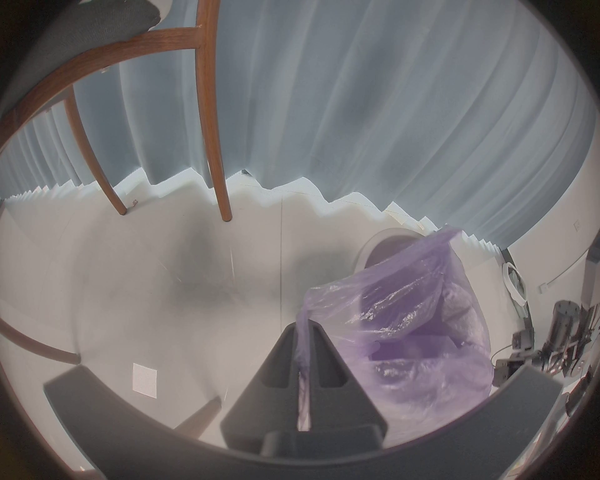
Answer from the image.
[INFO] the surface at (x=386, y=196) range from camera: 52.6 cm
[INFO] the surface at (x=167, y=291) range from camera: 27.6 cm
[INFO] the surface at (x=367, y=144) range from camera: 35.0 cm
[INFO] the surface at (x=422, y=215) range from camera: 58.8 cm
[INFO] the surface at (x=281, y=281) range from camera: 36.7 cm
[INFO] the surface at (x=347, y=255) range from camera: 45.6 cm
